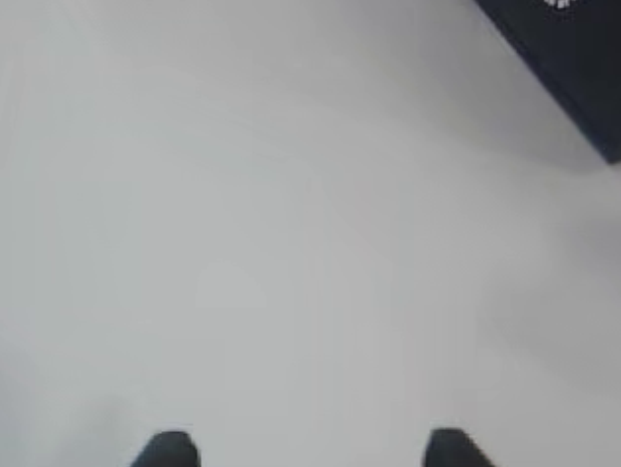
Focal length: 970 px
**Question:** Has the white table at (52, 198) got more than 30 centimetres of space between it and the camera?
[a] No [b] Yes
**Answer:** b

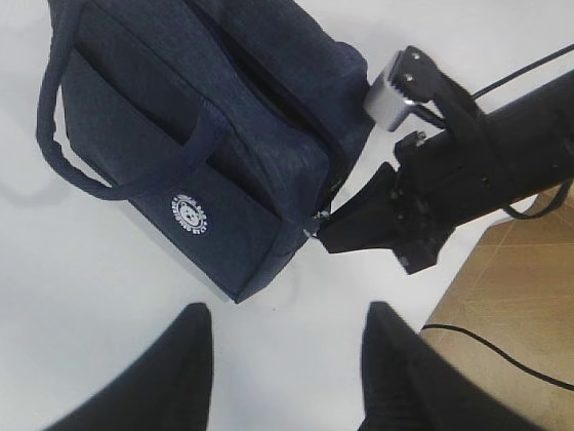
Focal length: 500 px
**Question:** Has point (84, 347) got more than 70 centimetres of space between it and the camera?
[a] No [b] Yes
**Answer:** a

